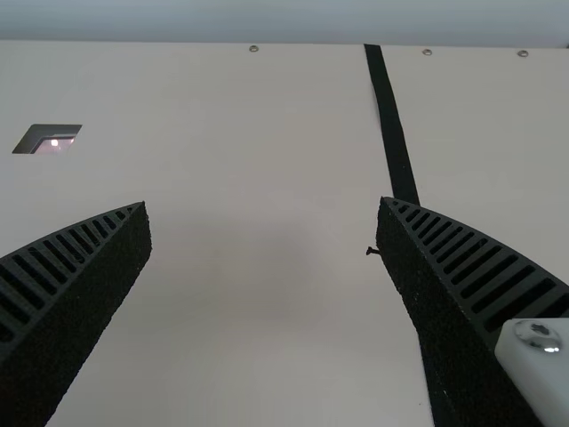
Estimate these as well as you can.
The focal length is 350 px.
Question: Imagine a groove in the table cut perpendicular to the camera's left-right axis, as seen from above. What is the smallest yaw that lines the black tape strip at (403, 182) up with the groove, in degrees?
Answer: approximately 3°

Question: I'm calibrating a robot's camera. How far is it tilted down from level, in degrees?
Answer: approximately 53°

